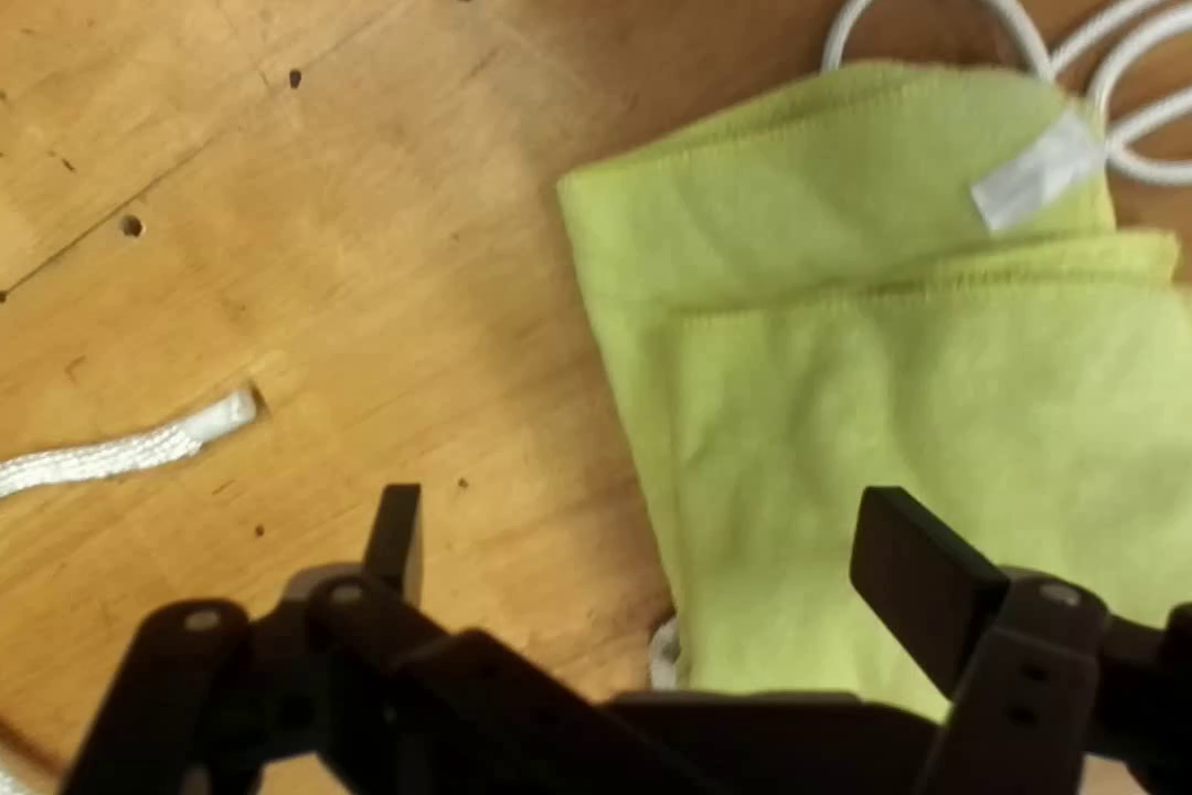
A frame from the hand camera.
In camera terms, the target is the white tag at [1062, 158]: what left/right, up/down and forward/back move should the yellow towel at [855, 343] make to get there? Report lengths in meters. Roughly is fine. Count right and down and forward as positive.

(0.05, -0.05, -0.03)

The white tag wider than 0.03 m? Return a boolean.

False

